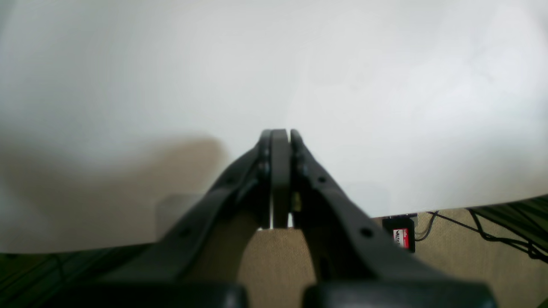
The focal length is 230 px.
[request] Tell me how far it is between the surface at (x=17, y=57) and the surface at (x=432, y=230).
A. 5013 millimeters
B. 10252 millimeters
C. 2451 millimeters
D. 1199 millimeters
[reply] D. 1199 millimeters
[request] I want the depth gap: how far behind the surface at (x=227, y=71) is the surface at (x=432, y=230)?
A. 426 millimeters
B. 793 millimeters
C. 229 millimeters
[reply] B. 793 millimeters
[request] Work out how far the surface at (x=227, y=71) is from the surface at (x=195, y=115).
A. 78 millimeters
B. 19 millimeters
C. 38 millimeters
D. 159 millimeters
[reply] C. 38 millimeters
[request] Please compute the straight-line distance between the surface at (x=271, y=114) and the surface at (x=469, y=90).
A. 212 millimeters
B. 562 millimeters
C. 345 millimeters
D. 130 millimeters
[reply] D. 130 millimeters
